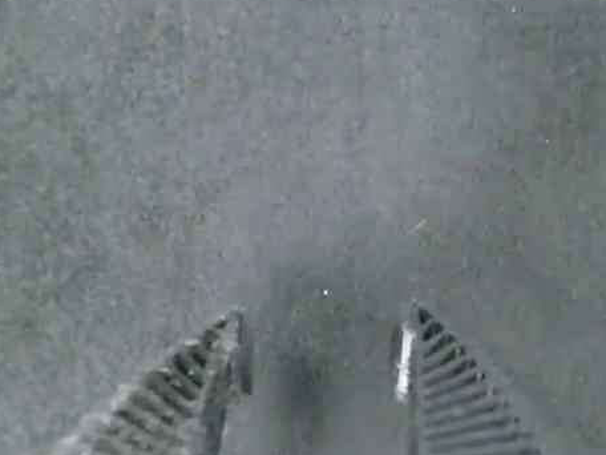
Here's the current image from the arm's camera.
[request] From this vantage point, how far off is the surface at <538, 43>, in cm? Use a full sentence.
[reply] Relative to the camera, the surface at <538, 43> sits at a depth of 15.6 centimeters.
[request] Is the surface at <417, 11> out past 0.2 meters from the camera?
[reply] no
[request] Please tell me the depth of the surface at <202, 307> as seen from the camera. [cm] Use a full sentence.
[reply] The distance between the lens and the surface at <202, 307> is 14.1 centimeters.
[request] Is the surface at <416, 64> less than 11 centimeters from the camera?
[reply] no
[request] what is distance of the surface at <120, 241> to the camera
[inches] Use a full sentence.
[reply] Along the camera's viewing axis, the surface at <120, 241> is 5.5 inches out.
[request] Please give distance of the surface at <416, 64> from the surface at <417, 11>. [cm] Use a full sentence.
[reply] The distance of the surface at <416, 64> from the surface at <417, 11> is about 1.3 centimeters.
